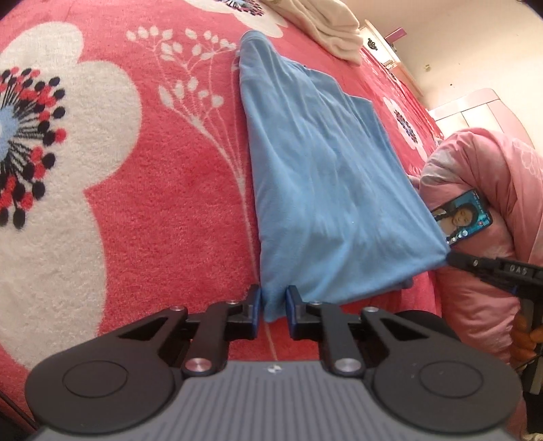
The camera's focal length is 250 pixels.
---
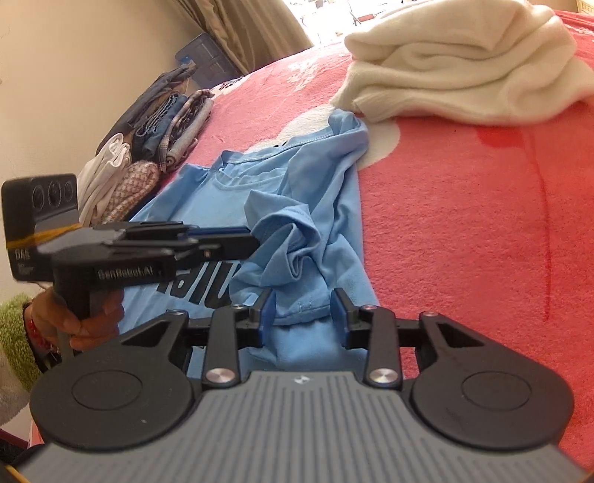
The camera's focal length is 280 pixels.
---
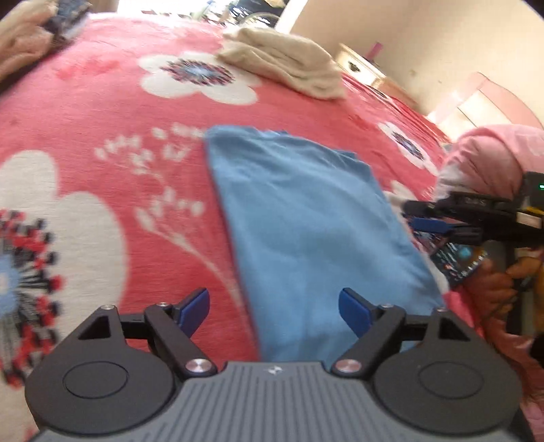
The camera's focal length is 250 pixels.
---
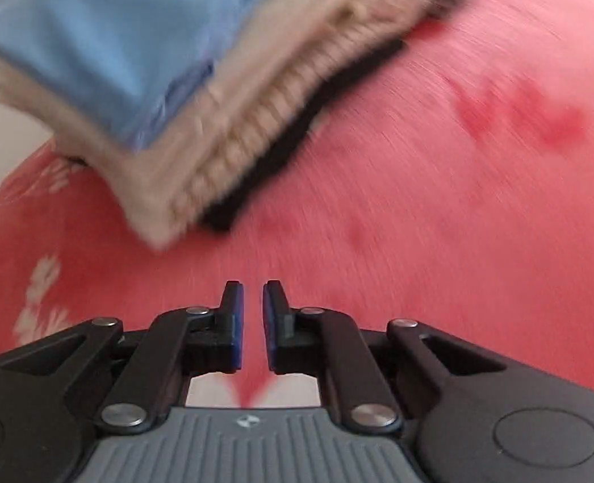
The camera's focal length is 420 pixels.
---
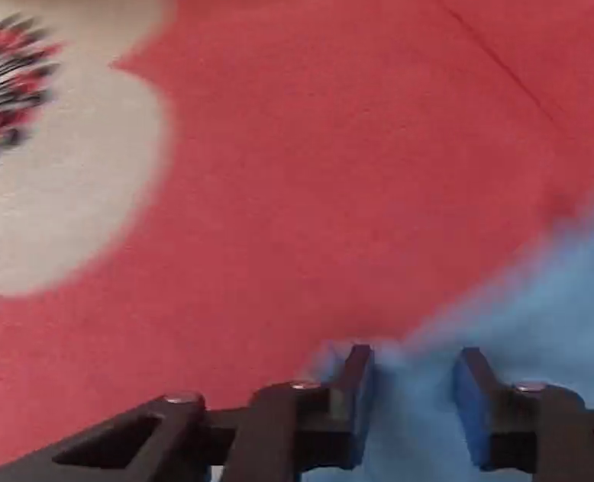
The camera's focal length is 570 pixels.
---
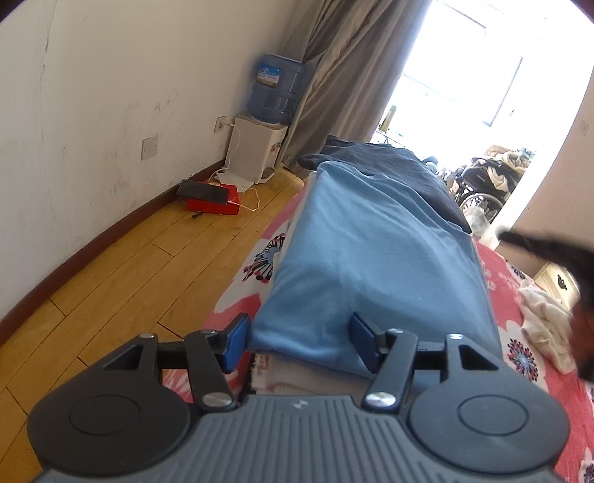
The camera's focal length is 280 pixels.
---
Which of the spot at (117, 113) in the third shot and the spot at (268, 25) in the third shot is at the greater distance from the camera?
spot at (268, 25) in the third shot
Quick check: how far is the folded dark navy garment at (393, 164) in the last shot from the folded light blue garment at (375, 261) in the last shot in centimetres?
35.8
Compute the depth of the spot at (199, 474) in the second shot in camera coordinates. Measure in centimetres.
3.2
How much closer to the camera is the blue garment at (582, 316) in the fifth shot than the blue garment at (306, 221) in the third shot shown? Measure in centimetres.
8.9
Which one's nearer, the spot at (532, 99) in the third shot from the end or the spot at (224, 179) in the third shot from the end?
spot at (224, 179) in the third shot from the end
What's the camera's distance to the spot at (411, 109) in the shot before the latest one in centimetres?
20.3
